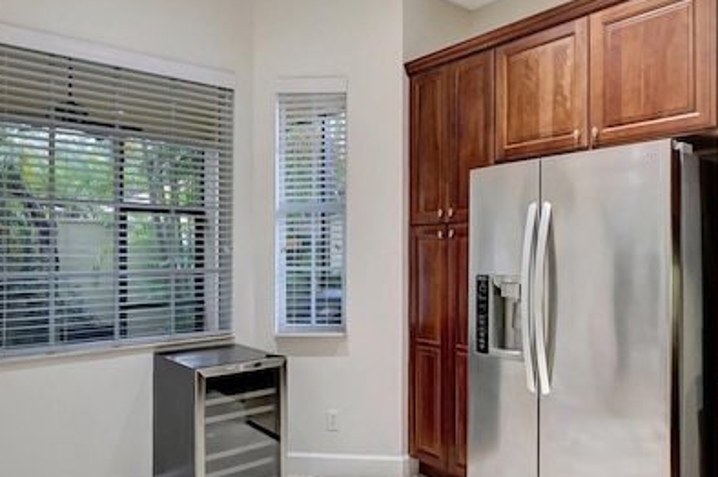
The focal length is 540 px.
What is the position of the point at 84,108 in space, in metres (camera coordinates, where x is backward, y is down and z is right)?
(-2.69, -0.66, -1.39)

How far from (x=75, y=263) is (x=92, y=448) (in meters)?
0.96

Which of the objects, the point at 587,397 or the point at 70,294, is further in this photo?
the point at 70,294

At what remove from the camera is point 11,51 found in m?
2.49

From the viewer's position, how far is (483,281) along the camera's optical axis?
99.5 inches

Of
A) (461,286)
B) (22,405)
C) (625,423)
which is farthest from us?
(461,286)

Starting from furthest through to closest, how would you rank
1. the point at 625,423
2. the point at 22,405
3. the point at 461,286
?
the point at 461,286 → the point at 22,405 → the point at 625,423

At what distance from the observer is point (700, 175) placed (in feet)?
6.92

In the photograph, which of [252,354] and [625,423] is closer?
[625,423]

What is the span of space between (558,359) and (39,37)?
279cm

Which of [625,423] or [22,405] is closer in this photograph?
[625,423]

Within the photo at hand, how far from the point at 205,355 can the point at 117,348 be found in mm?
456

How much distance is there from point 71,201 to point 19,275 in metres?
0.44

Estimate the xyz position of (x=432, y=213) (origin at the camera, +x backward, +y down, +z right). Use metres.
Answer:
(-3.14, -0.14, 0.42)

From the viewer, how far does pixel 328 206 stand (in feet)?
10.8

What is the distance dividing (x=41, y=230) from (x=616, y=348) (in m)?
2.61

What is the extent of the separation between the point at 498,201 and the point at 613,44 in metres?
0.79

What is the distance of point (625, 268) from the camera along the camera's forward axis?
205 cm

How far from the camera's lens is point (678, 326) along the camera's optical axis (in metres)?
1.97

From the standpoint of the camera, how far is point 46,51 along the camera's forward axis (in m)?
2.58

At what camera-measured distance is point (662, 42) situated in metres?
2.20

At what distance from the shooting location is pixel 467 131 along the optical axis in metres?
2.96

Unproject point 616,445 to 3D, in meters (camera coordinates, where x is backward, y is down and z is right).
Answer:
(-2.05, 0.79, 0.98)
